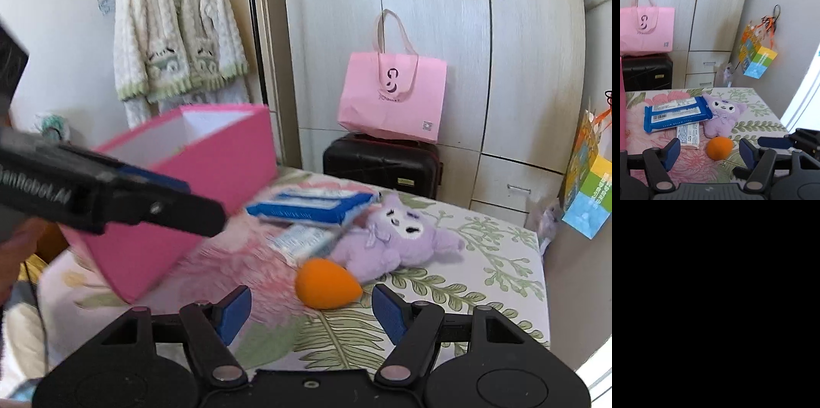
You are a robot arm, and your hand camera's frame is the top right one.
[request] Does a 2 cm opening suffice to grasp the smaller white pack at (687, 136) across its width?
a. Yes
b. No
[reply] b
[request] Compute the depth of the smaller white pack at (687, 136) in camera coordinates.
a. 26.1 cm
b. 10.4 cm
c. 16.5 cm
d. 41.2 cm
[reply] a
